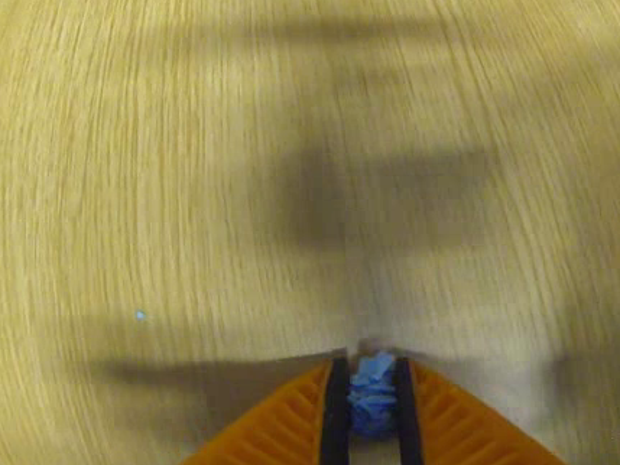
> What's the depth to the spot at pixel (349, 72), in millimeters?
About 173 millimeters
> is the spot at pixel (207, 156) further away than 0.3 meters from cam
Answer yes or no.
No
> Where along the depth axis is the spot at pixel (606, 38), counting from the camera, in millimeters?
About 170 millimeters
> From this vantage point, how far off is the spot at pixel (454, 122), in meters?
About 0.168 meters
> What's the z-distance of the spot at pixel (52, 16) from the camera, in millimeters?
About 189 millimeters
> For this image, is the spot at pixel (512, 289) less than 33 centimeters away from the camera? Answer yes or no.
Yes
